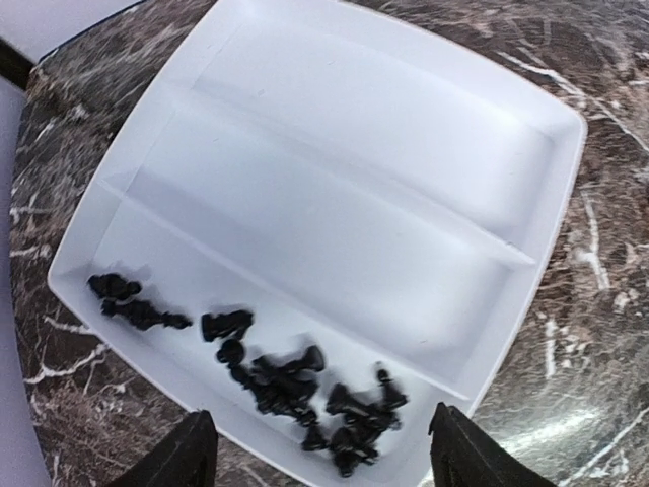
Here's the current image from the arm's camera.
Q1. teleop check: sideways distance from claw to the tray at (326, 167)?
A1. right: 0.003 m

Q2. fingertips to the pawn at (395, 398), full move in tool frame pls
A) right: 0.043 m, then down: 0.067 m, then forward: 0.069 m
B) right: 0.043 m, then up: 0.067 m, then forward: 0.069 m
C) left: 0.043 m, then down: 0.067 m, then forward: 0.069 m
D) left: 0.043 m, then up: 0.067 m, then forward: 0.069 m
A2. A

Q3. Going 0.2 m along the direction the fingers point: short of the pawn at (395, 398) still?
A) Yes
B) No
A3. B

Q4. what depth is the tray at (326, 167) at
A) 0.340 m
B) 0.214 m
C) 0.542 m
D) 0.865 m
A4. B

